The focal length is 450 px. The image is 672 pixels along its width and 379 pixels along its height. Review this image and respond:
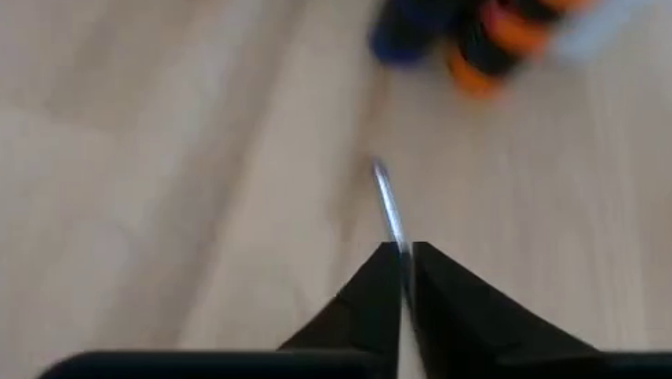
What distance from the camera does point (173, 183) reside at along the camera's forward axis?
0.17 meters

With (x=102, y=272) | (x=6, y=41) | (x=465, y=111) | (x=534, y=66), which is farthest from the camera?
(x=534, y=66)

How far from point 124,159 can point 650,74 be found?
0.29 m

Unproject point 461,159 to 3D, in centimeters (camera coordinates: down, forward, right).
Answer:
(-1.3, 19.9, 5.7)

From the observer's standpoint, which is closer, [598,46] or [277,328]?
[277,328]

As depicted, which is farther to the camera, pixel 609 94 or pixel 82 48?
pixel 609 94

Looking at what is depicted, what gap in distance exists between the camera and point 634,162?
225 millimetres

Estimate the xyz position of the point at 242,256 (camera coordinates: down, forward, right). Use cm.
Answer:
(2.4, 16.1, -3.3)

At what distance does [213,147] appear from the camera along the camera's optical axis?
0.17 metres

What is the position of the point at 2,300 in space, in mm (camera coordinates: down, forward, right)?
(34, 140, -101)

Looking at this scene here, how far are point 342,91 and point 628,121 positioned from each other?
164 mm

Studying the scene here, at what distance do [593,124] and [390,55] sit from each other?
11.8cm

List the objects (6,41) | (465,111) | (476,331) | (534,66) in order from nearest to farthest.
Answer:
(476,331) < (6,41) < (465,111) < (534,66)

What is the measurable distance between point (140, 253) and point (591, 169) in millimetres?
207

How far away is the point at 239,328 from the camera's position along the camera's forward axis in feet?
0.50

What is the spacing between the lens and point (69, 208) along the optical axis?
0.15 metres

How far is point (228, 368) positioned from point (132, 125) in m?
0.15

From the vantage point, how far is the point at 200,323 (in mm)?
150

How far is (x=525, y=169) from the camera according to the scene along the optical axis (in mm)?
206

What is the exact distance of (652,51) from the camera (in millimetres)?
266

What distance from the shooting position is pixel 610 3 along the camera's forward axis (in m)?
0.21

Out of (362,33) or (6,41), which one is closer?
(6,41)

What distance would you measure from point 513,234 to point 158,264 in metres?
0.14
